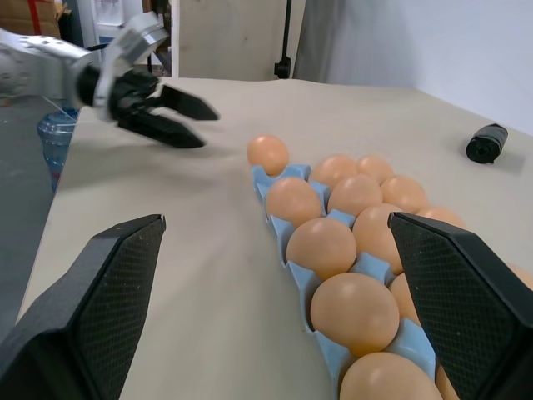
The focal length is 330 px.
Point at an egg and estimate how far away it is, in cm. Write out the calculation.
Position in the image: (354, 310)
Opposite edges: (336, 342), (377, 281)
Apparent span = √((377 - 336)² + (342 - 281)²) = 73 px
True span ≈ 3.8 cm
Distance = focal length · true span / apparent span = 330 · 3.8 / 73 = 17.2 cm
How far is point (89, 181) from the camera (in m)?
0.303
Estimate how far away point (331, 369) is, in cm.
14.9
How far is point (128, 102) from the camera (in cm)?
32.3
